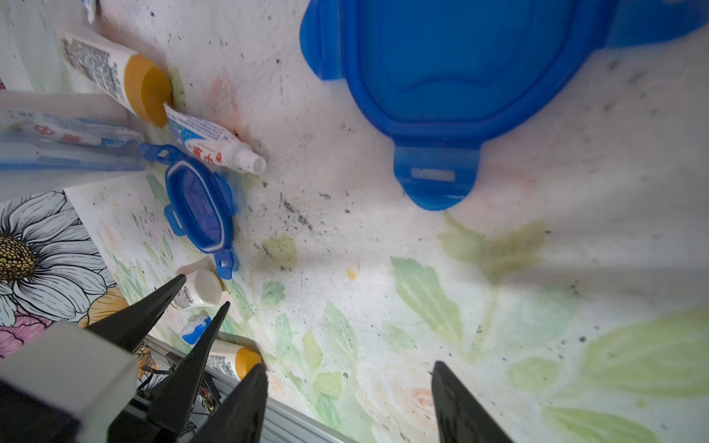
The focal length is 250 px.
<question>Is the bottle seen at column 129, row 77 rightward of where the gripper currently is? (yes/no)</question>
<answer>No.</answer>
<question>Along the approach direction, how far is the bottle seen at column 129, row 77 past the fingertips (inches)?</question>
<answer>5.6 inches.</answer>
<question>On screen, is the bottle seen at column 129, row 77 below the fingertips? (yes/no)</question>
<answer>No.</answer>
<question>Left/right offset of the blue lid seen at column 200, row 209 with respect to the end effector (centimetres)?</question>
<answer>13.6 centimetres left.</answer>
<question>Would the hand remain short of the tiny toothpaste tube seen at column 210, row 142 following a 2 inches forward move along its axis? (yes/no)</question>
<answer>Yes.</answer>
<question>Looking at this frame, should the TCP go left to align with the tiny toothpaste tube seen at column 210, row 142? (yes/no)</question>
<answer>Yes.</answer>
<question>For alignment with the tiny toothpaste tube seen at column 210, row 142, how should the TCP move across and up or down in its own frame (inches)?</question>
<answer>3.7 inches left, 2.5 inches up.</answer>
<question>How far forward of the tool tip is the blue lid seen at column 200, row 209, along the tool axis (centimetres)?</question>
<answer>14.7 centimetres.</answer>
